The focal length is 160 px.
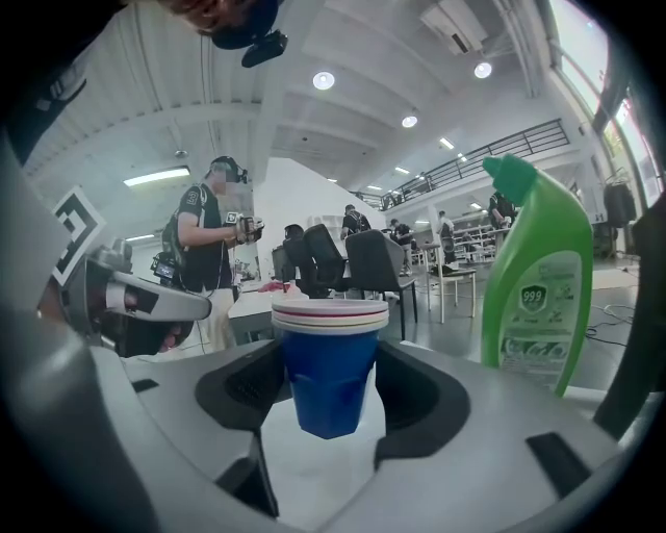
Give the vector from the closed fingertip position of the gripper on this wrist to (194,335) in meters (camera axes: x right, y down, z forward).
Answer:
(-0.650, 0.294, 0.457)

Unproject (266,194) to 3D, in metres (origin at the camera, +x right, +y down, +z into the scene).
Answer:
(-1.384, -1.480, 3.052)

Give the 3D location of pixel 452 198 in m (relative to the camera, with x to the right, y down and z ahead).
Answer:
(3.836, -2.066, 4.042)

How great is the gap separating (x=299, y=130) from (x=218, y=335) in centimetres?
634.5

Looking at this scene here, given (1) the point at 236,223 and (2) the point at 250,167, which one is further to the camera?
(2) the point at 250,167

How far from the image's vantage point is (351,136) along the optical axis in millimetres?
5216

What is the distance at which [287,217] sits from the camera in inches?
130.97

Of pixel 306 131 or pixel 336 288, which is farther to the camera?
pixel 306 131

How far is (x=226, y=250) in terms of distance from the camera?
2.709 ft

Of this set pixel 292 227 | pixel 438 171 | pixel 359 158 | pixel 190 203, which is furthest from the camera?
pixel 359 158

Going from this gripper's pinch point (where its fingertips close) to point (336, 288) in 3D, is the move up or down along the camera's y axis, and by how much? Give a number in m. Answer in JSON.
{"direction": "down", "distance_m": 0.166}

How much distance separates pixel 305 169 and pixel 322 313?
178.55 inches

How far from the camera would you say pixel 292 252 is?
1.83 meters

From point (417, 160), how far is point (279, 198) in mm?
5563

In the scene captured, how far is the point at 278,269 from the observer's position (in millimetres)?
2499

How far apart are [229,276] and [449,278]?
154.6cm

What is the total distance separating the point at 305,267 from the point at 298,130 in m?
5.48

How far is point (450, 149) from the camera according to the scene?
3.98 meters

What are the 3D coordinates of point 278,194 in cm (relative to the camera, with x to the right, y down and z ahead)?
(-119.6, -155.3, 324.8)

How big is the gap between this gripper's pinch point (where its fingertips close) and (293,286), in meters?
0.74

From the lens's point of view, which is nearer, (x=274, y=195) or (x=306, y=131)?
(x=274, y=195)

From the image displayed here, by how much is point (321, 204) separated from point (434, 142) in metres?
4.82

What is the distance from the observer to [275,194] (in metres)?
3.20

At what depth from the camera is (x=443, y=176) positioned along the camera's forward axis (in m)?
4.38

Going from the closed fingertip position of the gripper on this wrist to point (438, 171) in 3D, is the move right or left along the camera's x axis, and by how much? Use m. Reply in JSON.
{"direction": "right", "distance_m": 3.810}

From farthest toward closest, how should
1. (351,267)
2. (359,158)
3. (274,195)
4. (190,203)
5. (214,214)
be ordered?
(359,158) → (274,195) → (351,267) → (214,214) → (190,203)

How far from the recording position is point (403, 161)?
5.44 metres
